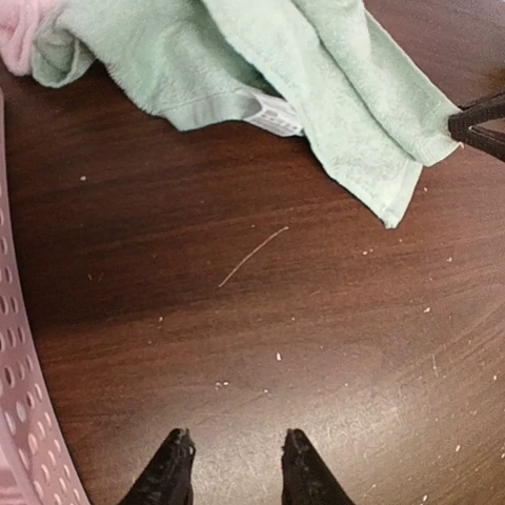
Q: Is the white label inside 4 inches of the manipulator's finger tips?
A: no
